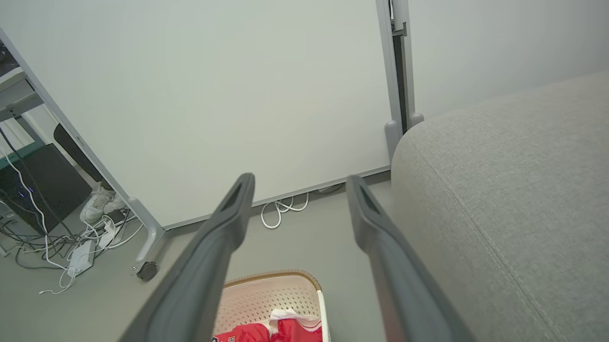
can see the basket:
yes
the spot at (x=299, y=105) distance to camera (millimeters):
683
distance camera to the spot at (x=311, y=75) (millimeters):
640
